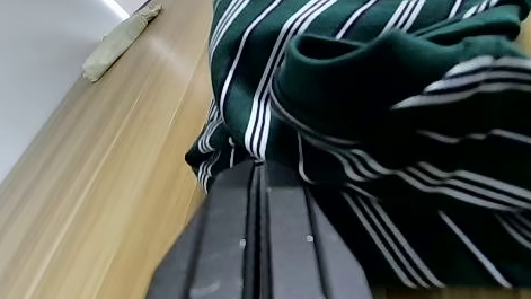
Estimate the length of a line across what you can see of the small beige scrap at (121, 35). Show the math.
Real size ~ 20.3 cm
Endpoints: (83, 78), (147, 8)
Size in the image = sqrt((147 - 83)**2 + (78 - 8)**2) = 95 px
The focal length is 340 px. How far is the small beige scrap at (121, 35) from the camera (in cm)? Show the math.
Distance = focal length * real size / size in the image = 340 * 20.3 / 95 = 72.7 cm
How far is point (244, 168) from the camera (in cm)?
7.8
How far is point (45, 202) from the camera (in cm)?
44.6
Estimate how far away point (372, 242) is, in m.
0.08
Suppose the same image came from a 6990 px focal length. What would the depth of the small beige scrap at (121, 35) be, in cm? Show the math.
Distance = focal length * real size / size in the image = 6990 * 20.3 / 95 = 1493.7 cm
